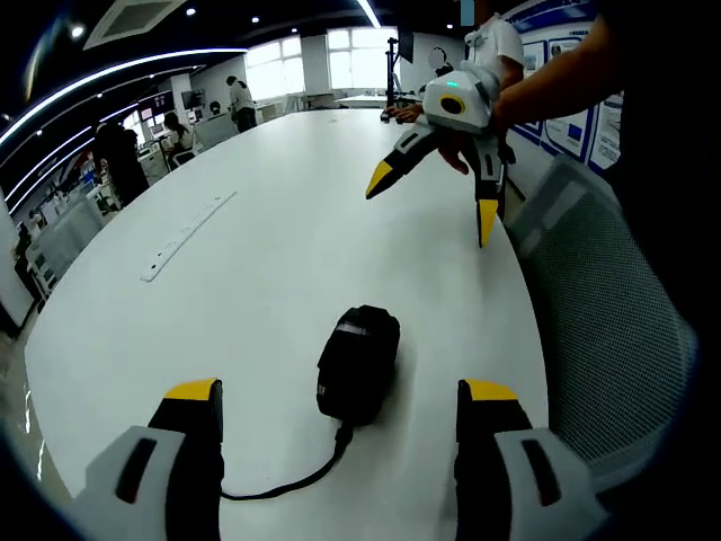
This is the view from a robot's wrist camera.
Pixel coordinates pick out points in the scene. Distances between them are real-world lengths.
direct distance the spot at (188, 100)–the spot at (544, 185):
466.2 cm
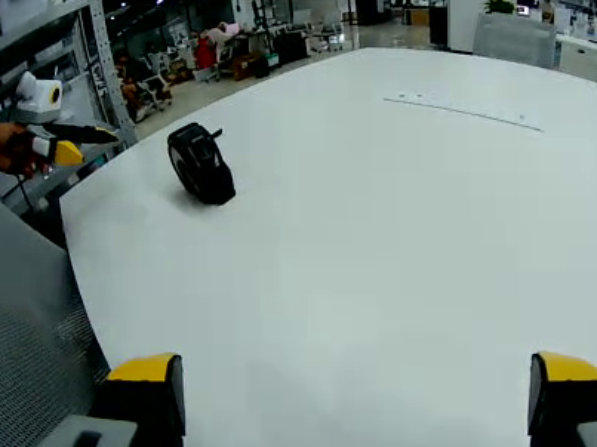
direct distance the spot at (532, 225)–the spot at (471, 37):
543.6 cm
